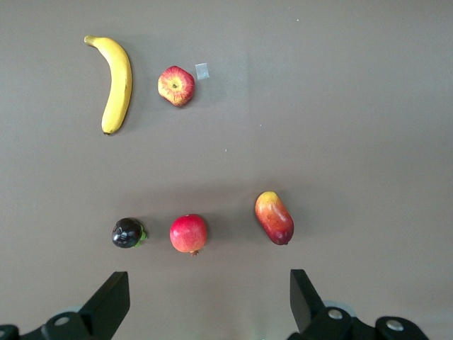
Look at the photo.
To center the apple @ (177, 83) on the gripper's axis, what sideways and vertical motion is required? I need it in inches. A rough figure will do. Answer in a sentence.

Move the gripper 3 inches to the left and 8 inches up.

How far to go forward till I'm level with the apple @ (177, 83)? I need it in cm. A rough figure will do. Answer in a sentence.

The axial distance from the jaws to the apple @ (177, 83) is 36 centimetres.

